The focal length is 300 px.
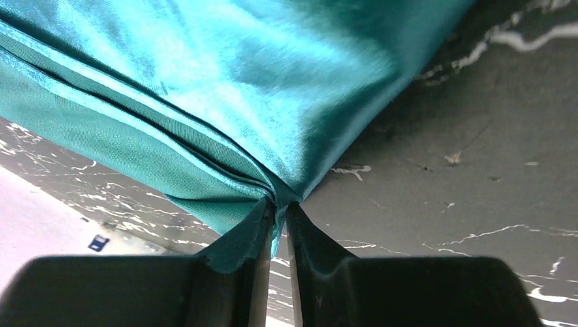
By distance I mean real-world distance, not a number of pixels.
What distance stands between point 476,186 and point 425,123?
30mm

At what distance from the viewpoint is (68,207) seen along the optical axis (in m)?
0.521

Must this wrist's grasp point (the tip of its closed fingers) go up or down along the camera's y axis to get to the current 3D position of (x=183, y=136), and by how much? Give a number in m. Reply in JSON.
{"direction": "up", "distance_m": 0.030}

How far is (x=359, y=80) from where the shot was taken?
0.239 ft

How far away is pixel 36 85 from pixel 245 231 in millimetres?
125

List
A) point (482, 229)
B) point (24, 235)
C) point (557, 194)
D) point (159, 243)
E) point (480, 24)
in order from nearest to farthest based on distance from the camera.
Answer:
point (480, 24), point (557, 194), point (482, 229), point (159, 243), point (24, 235)

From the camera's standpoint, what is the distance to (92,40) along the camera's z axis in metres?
0.100

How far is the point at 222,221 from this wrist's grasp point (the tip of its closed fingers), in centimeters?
4.3

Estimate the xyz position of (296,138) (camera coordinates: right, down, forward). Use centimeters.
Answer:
(0.4, -0.9, 9.8)

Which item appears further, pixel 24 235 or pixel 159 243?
pixel 24 235

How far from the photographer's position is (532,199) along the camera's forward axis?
0.284ft

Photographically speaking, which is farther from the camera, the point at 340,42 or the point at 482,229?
the point at 482,229

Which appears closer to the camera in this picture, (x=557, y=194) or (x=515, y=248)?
(x=557, y=194)

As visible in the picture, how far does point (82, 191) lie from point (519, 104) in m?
0.412

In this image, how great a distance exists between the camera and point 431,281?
32mm

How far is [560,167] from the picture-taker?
7.5 cm

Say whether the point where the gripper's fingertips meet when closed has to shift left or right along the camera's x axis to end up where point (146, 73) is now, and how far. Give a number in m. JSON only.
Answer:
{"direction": "left", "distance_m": 0.045}

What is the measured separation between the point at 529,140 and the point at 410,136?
0.027 m

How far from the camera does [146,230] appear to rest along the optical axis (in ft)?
1.274

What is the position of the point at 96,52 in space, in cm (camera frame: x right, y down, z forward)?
(-6.7, -4.1, 10.4)

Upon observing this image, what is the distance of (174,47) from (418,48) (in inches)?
2.65

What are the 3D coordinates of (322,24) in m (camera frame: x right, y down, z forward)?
(0.009, -0.032, 0.065)

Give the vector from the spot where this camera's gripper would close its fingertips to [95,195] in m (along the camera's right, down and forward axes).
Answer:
(-0.215, 0.016, 0.188)

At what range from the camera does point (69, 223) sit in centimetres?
52.2

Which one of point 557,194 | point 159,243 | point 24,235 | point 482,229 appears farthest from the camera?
point 24,235

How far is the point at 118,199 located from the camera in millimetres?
305

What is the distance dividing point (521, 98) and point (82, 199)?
46.7cm
